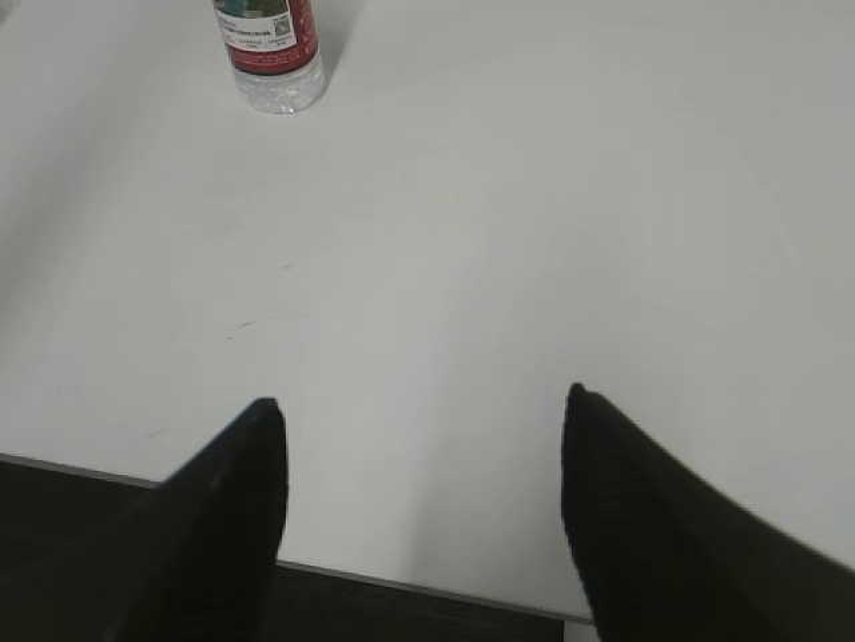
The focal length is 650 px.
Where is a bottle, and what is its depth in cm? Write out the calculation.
Location: (269, 34)
Opposite edges: (232, 60), (317, 43)
Size in the image = √((317 − 232)² + (60 − 43)²) = 87 px
Real size ≈ 5.9 cm
Distance from the camera = focal length × real size / size in the image = 650 × 5.9 / 87 = 44.1 cm
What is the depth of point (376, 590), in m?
0.304
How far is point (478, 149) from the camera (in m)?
0.462
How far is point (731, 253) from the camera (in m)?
0.413
